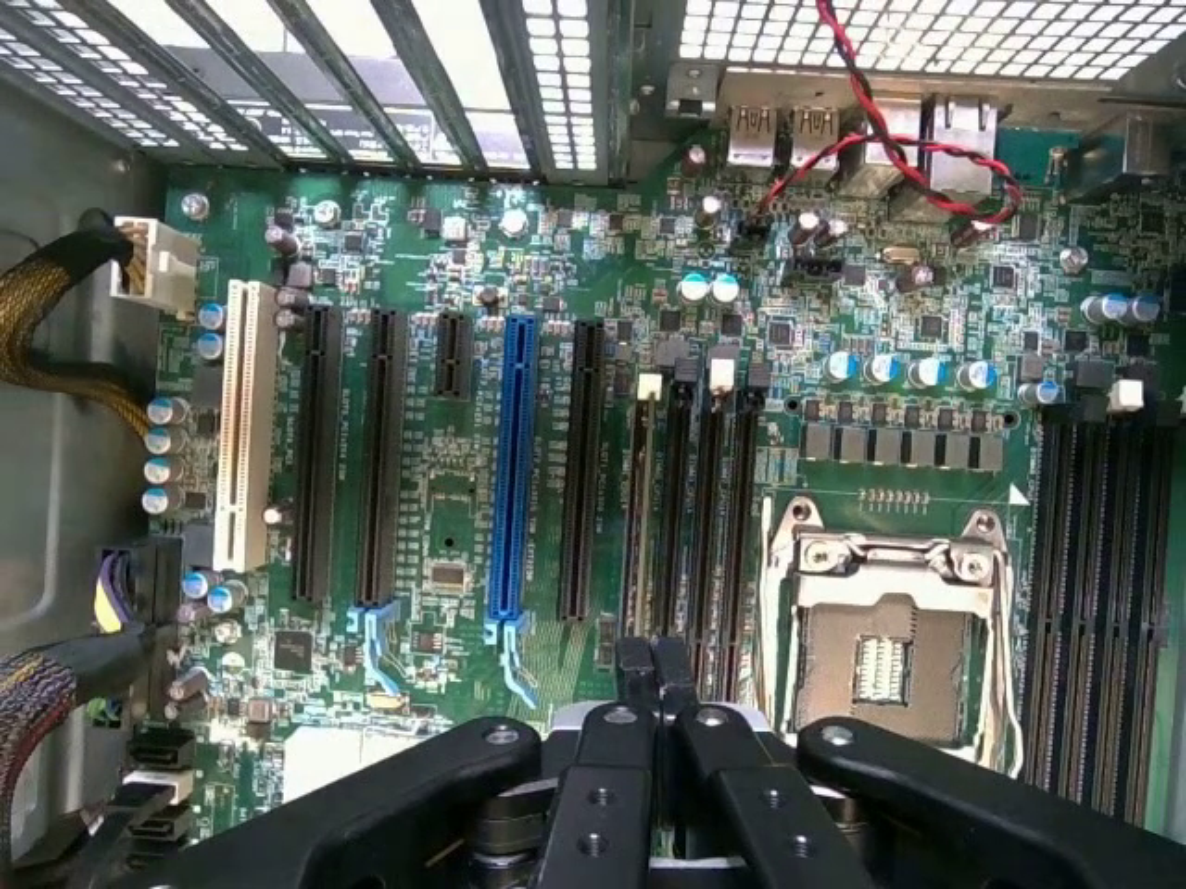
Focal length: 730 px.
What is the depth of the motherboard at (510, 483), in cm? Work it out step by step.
Actual size ≈ 30.5 cm
Edges: (152, 487), (1166, 477)
Apparent size = √((1166 - 152)² + (487 - 477)²) = 1014 px
Depth = focal length · actual size / apparent size = 730 · 30.5 / 1014 = 22.0 cm
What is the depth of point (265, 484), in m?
0.221
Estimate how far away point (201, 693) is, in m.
0.226
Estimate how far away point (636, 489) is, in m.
0.221
